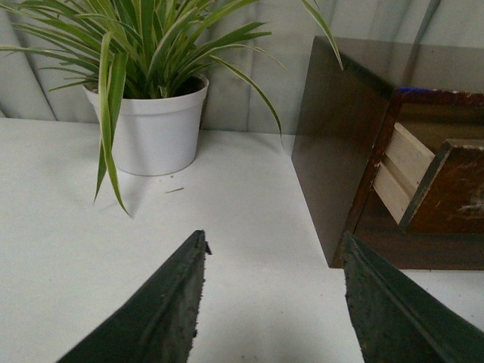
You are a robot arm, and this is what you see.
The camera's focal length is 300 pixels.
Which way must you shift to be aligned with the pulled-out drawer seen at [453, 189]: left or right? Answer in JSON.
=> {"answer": "right"}
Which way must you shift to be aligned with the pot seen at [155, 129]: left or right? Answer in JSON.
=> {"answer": "left"}
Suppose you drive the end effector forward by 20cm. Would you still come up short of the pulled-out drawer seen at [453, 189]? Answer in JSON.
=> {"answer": false}
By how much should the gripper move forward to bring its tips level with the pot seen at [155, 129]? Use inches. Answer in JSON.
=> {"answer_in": 12.9}
